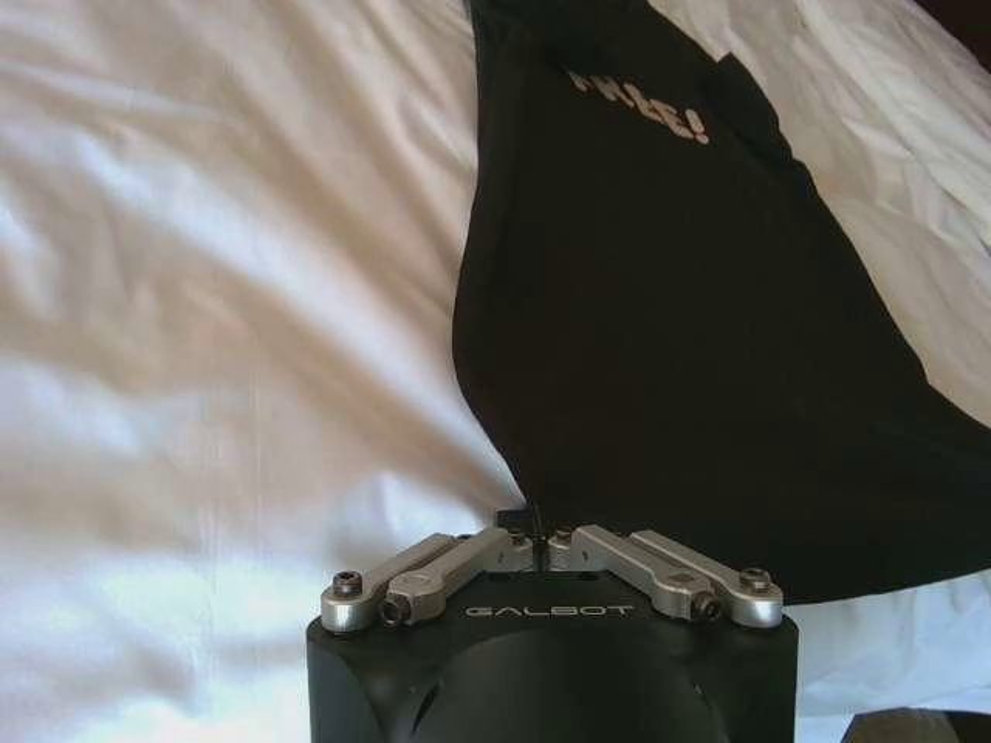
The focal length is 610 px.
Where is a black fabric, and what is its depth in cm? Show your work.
Pixel: (686, 364)
Opposite edges: (477, 44), (845, 595)
Size in pixels = sqrt((845 - 477)^2 + (595 - 44)^2) = 663 px
Real size: about 43.9 cm
Distance = focal length * real size / size in pixels = 610 * 43.9 / 663 = 40.4 cm
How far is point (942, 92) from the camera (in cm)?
102.3
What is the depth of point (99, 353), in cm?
21.3
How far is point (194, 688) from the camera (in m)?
0.19
